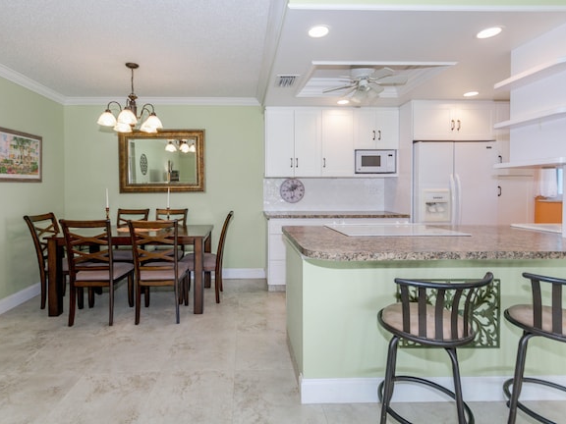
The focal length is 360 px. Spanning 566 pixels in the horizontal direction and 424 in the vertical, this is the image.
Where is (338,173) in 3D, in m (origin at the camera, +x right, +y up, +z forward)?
(0.68, 0.48, 4.45)

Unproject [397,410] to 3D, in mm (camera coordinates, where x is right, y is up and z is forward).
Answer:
(618, -1076, 1960)

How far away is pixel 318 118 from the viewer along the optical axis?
4356 mm

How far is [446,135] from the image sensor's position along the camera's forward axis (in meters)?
4.03

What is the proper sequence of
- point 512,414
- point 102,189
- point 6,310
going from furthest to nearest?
point 102,189, point 6,310, point 512,414

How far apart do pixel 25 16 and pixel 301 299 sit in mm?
2681

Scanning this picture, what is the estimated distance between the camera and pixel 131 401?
6.57 ft

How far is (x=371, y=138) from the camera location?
14.5 ft

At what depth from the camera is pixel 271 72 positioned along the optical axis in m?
3.15

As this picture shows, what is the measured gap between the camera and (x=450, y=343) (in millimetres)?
1496

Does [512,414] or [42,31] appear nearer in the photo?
[512,414]

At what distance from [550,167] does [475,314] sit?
1.34 m

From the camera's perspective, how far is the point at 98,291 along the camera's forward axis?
403cm

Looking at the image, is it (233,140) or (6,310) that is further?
(233,140)

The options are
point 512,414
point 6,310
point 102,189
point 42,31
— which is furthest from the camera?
point 102,189

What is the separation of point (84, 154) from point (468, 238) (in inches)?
175

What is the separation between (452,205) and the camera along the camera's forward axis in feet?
12.9

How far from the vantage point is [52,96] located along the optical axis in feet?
13.8

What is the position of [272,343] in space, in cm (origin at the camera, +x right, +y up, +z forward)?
(-8, -102, 279)

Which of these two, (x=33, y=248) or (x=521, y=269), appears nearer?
(x=521, y=269)

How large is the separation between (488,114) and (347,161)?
1.61m

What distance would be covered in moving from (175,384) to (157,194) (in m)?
2.94

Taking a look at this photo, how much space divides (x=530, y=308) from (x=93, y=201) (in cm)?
465
